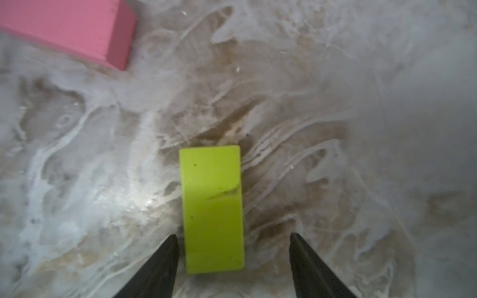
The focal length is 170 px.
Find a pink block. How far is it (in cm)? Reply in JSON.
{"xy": [87, 28], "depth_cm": 7.6}
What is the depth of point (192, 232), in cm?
8.5
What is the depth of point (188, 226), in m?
0.08
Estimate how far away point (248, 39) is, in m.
0.10
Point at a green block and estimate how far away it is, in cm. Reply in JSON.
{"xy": [212, 212], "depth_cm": 8.5}
